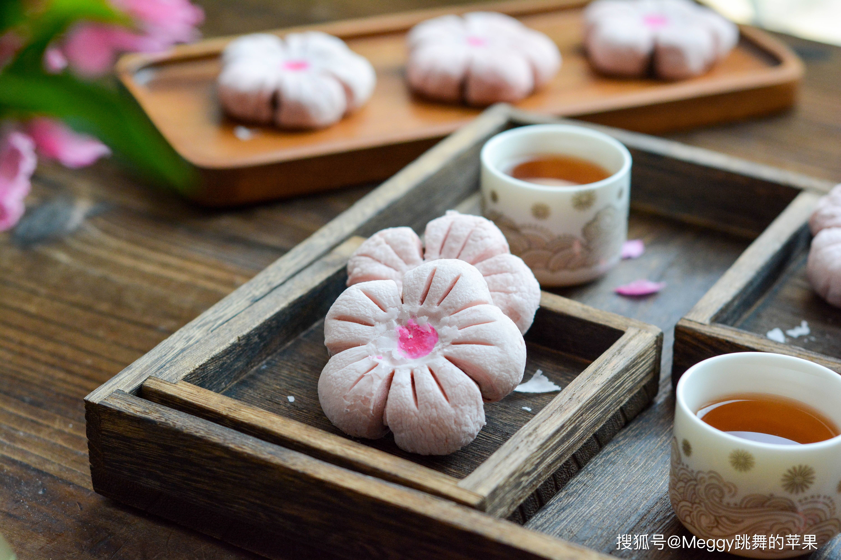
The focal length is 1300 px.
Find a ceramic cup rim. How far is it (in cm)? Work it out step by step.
Pixel: (563, 131)
Edges: (479, 153), (631, 158)
Span in pixels = sqrt((631 - 479)^2 + (158 - 153)^2) = 152 px
True span ≈ 6.2 cm
Distance from the camera = focal length * true span / span in pixels = 1300 * 6.2 / 152 = 53.0 cm
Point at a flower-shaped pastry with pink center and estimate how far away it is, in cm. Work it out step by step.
Pixel: (419, 358)
Edges: (319, 398), (511, 321)
Span in pixels = sqrt((511 - 319)^2 + (398 - 321)^2) = 207 px
True span ≈ 6.7 cm
Distance from the camera = focal length * true span / span in pixels = 1300 * 6.7 / 207 = 42.1 cm
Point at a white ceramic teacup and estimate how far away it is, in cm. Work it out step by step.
Pixel: (559, 212)
Edges: (512, 129), (603, 272)
Span in pixels = sqrt((603 - 512)^2 + (272 - 129)^2) = 169 px
True span ≈ 6.6 cm
Distance from the camera = focal length * true span / span in pixels = 1300 * 6.6 / 169 = 50.8 cm
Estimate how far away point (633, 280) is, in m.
0.525
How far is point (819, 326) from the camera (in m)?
0.485
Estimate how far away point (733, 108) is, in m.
0.664
